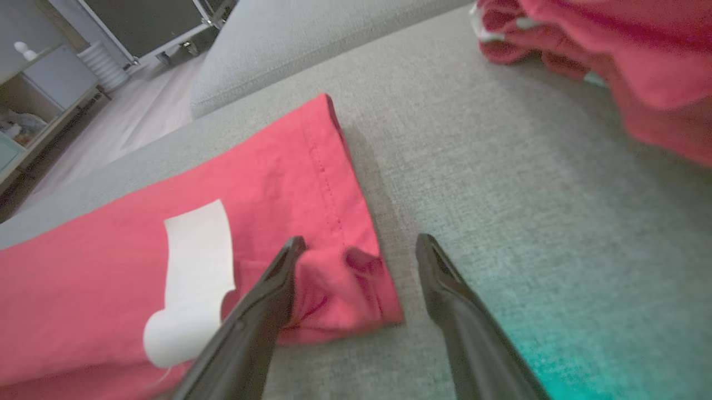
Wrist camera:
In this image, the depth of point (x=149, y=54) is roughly 203.0 centimeters.
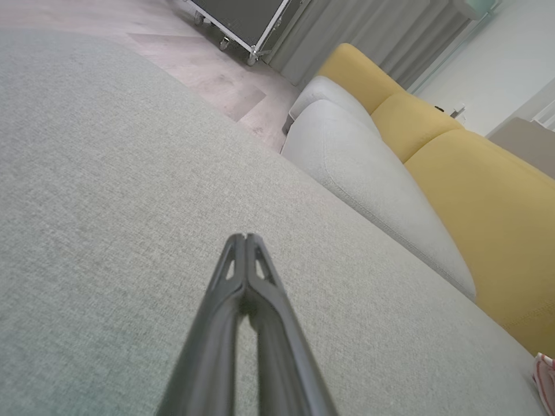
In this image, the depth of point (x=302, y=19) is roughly 318.1 centimeters.
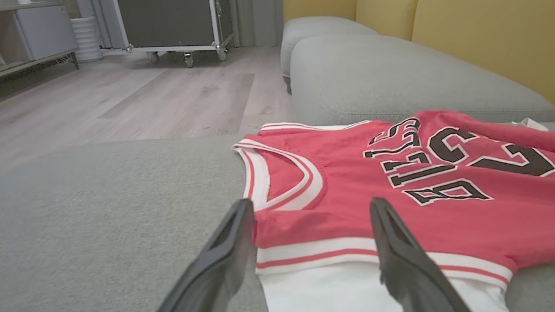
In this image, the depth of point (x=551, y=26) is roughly 67.6 centimeters.
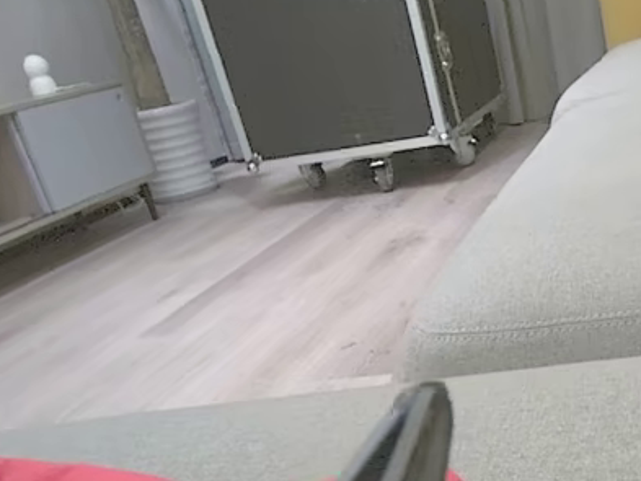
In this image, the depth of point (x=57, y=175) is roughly 295.1 centimeters.
